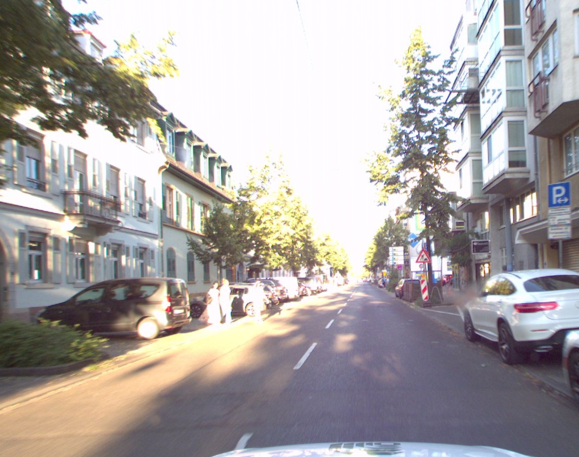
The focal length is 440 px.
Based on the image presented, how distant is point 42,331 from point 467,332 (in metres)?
9.34

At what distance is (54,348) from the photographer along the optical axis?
361 inches

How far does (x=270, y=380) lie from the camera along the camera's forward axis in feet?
21.7

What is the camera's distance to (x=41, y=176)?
19.1 metres

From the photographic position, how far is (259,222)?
3483 centimetres

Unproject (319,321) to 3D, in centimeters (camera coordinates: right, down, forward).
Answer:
(116, 339, 1594)

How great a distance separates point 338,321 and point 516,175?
10509 mm

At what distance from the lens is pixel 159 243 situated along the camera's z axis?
28079 mm

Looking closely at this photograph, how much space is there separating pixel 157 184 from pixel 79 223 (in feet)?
29.4

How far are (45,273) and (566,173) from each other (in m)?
20.2

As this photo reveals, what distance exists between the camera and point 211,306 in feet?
55.2

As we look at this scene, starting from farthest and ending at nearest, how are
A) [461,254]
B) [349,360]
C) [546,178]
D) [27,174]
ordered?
[461,254]
[27,174]
[546,178]
[349,360]

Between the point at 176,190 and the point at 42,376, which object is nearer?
the point at 42,376

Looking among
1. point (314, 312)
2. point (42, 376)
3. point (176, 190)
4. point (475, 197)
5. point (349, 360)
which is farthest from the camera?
point (176, 190)

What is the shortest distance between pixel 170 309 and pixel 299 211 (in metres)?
24.4

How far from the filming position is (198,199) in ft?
115

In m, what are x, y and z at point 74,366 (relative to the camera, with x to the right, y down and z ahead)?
(-3.97, 2.62, 8.86)

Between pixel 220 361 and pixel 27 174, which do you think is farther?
pixel 27 174

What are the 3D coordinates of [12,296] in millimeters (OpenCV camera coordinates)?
(-9404, 2443, 16870)

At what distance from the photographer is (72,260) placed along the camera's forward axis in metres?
20.1

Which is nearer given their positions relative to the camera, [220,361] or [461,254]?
[220,361]

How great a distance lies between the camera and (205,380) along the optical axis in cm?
712

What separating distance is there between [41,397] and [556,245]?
17277mm
